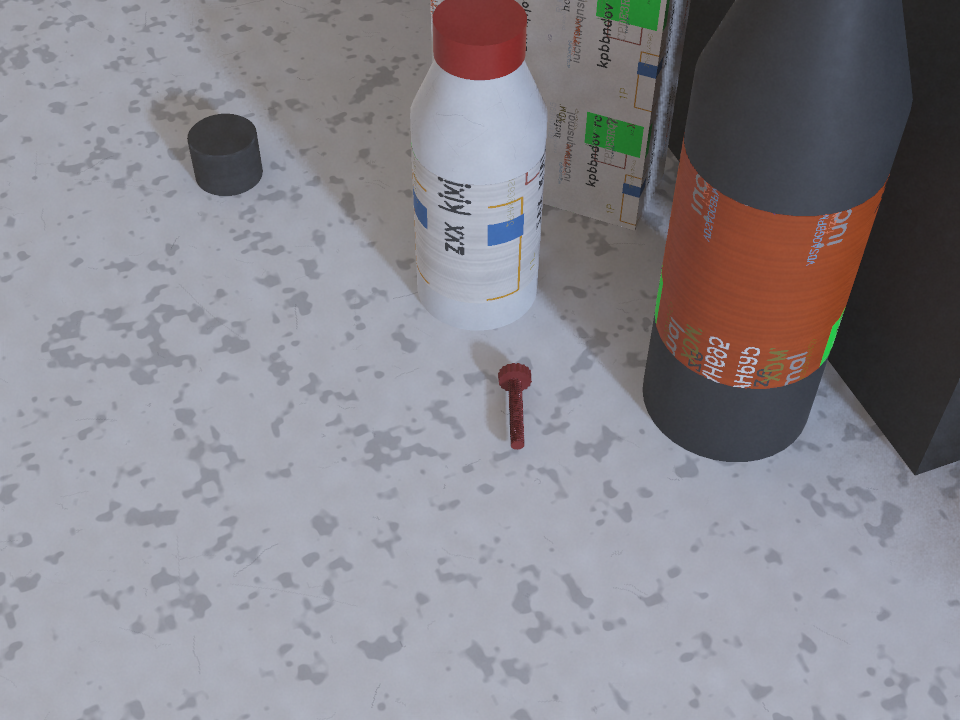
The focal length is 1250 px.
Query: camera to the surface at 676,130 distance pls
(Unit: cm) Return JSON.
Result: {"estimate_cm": 53.3}
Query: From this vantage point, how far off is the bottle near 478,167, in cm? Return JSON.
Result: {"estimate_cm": 41.3}
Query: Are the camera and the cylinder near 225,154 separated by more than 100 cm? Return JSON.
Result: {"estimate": false}
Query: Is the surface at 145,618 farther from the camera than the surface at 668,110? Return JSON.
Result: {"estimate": false}
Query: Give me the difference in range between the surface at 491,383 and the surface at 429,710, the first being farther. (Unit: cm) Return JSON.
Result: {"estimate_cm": 8.3}
